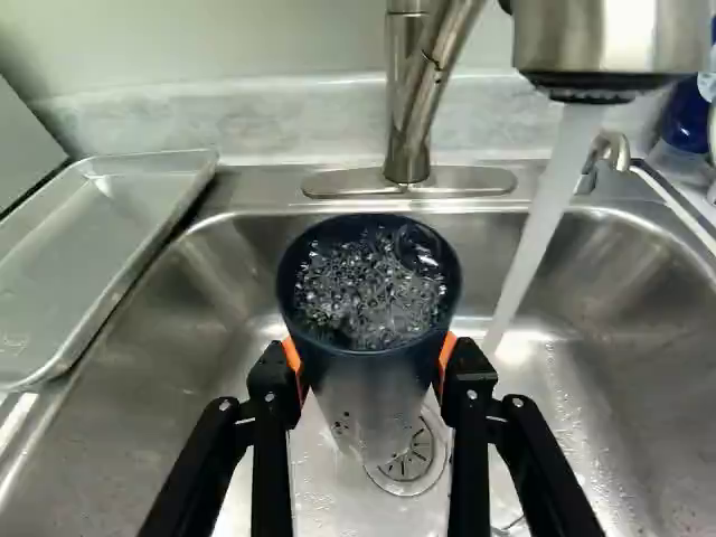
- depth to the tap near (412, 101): 229 mm
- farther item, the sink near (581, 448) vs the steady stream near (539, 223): the sink
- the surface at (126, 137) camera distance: 381 mm
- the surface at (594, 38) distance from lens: 66 mm
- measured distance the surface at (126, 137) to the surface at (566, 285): 649 mm
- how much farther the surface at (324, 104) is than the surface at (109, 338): 115 mm
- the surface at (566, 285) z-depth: 349 mm
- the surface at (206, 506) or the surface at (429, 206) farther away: the surface at (429, 206)
